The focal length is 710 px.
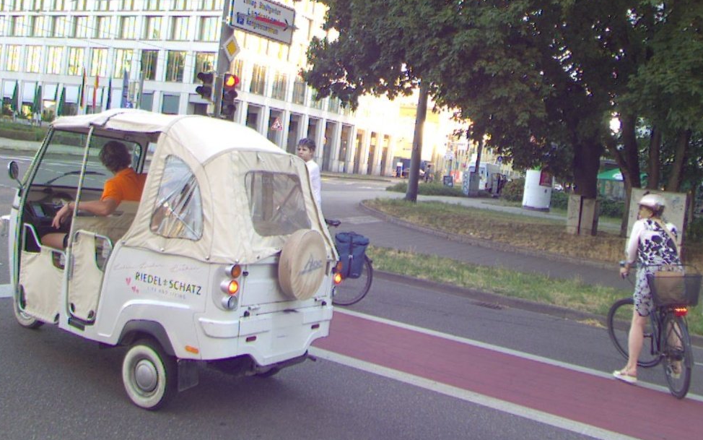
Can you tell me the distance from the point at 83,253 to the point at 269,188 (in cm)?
130

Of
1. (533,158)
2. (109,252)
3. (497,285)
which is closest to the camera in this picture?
(109,252)

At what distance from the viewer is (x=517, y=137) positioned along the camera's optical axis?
2038 cm

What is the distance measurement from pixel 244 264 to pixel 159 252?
1.80 feet

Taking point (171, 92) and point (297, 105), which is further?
point (297, 105)

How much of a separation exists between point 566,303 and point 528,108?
494 cm

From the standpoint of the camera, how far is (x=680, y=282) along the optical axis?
6301 millimetres

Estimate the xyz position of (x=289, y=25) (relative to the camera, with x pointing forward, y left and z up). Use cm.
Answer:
(1529, 137, 408)

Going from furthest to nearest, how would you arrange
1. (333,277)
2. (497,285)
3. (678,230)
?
(497,285) > (678,230) > (333,277)

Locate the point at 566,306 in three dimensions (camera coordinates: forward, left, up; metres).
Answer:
(10.41, -3.08, -1.18)

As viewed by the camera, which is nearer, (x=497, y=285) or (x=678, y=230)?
(x=678, y=230)

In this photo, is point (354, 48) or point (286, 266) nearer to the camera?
point (286, 266)

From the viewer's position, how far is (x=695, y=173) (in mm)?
33838

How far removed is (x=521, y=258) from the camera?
15.7 metres

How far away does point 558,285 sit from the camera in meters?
12.5

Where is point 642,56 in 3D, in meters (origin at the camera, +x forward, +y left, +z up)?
(15.53, -6.32, 3.42)

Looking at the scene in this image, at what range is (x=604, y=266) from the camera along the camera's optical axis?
50.7ft

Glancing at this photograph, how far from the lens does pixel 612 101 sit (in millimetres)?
13093

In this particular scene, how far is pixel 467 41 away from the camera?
1337 cm

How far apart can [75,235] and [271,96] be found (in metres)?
70.7

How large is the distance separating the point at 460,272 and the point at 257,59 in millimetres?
62668

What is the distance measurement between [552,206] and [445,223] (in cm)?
2304

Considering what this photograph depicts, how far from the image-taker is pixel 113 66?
74.8 m
